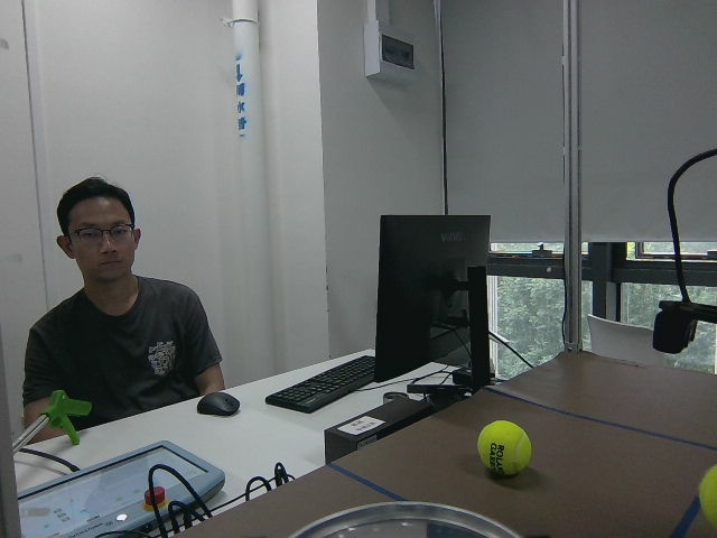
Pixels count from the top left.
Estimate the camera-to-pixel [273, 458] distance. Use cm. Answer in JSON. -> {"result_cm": 96.6}
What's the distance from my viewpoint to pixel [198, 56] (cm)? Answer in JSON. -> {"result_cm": 242.1}
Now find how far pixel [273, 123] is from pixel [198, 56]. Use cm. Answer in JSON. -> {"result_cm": 46.9}
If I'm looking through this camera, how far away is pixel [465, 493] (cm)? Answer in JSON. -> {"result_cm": 64.0}
